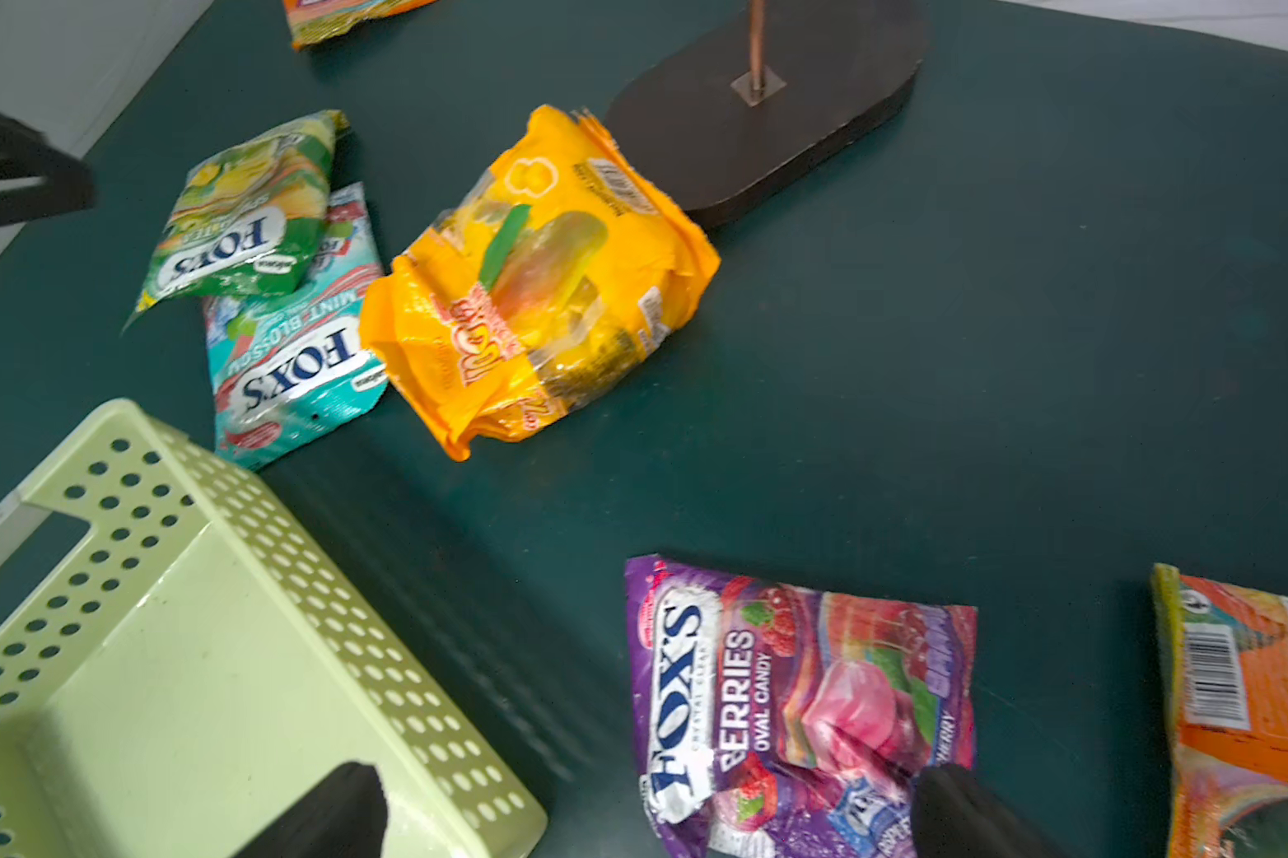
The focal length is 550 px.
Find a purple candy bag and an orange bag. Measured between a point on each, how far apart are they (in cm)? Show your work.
Purple candy bag: at (798, 694), depth ≈ 22.0 cm
Orange bag: at (546, 282), depth ≈ 28.3 cm
Gap in the image plane ≈ 20.6 cm
Depth gap = 28.3 - 22.0 = 6.3 cm
Straight-line distance = √(gap in the image plane² + depth gap²) = √(20.6² + 6.3²) = 21.5 cm
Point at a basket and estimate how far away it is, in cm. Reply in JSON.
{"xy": [57, 767], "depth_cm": 31.5}
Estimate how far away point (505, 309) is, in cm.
29.0
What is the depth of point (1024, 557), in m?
0.264
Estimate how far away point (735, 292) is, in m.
0.337
